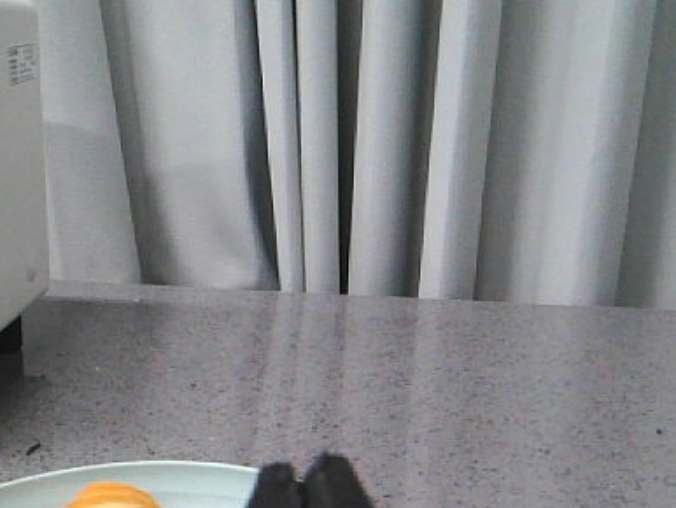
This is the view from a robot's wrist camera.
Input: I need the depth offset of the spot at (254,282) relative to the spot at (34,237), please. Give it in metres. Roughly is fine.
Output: 0.21 m
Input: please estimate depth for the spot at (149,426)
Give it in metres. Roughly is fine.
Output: 0.42 m
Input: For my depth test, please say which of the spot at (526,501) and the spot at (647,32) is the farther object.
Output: the spot at (647,32)
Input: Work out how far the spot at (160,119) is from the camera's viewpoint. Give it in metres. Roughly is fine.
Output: 0.69 m
